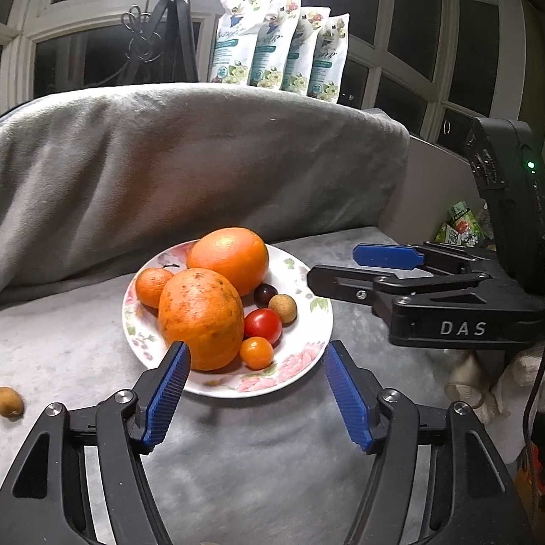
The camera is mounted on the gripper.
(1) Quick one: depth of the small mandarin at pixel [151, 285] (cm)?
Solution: about 18.9cm
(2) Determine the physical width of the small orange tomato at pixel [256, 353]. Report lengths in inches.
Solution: about 0.9in
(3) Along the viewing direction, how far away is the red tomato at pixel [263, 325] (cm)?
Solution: about 19.9cm
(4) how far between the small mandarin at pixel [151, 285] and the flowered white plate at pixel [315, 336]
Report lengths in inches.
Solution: about 5.4in
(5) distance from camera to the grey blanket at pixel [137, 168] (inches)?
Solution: about 7.8in
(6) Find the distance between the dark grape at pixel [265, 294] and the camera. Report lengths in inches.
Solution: about 9.5in
